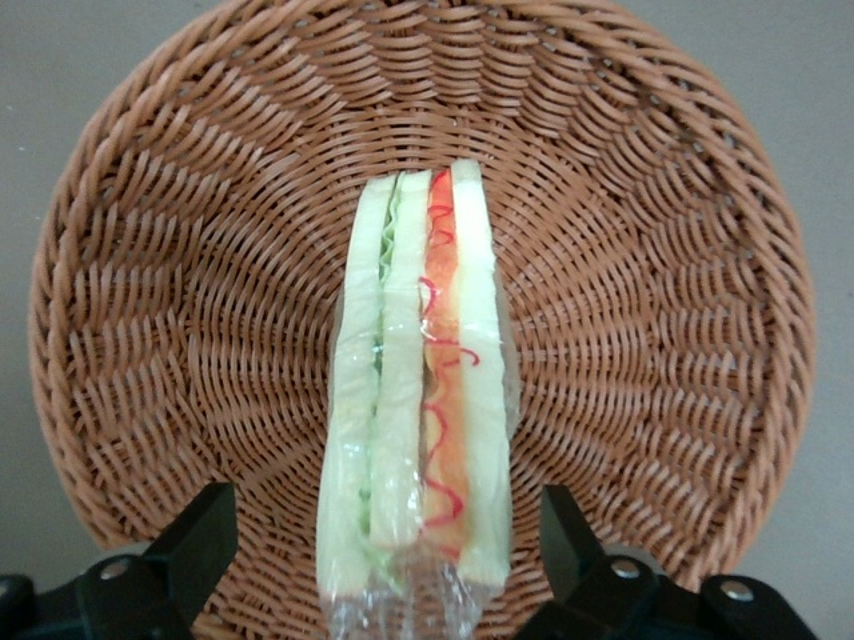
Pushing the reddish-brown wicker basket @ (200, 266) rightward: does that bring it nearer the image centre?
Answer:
yes
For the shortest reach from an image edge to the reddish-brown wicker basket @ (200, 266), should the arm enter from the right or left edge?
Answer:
left
